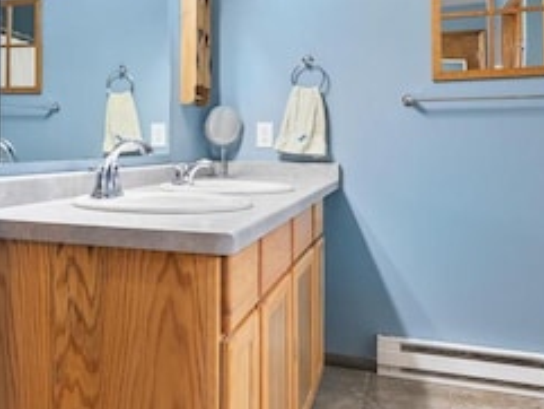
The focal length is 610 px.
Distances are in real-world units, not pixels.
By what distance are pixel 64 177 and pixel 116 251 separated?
0.56 metres

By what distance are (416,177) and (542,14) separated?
808 mm

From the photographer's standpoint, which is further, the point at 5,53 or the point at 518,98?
the point at 518,98

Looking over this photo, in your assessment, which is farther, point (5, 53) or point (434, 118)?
point (434, 118)

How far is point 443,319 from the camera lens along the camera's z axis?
2.88 m

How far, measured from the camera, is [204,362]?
44.8 inches

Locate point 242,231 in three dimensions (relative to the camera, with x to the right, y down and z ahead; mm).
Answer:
(-64, 47, 1162)

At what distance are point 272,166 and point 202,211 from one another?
1496 millimetres

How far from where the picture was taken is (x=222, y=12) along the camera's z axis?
2.95 m

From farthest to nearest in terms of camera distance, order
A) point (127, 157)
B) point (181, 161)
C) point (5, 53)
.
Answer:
point (181, 161) → point (127, 157) → point (5, 53)

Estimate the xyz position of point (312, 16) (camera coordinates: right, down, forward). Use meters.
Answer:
(0.17, -0.87, 2.87)

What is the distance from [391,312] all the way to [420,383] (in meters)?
0.30

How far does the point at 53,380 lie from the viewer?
1.20m

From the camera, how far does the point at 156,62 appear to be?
7.56 feet

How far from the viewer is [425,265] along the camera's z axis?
113 inches

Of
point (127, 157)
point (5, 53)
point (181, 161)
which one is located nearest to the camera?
point (5, 53)

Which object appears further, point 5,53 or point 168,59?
point 168,59

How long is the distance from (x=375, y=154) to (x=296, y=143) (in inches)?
13.6

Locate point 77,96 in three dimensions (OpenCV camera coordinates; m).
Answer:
(-0.59, -0.33, 1.77)

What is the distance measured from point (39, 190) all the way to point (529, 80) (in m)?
2.09

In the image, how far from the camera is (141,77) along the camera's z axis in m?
2.17

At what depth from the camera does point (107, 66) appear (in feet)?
6.37

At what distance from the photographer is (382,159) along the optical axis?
9.43 feet
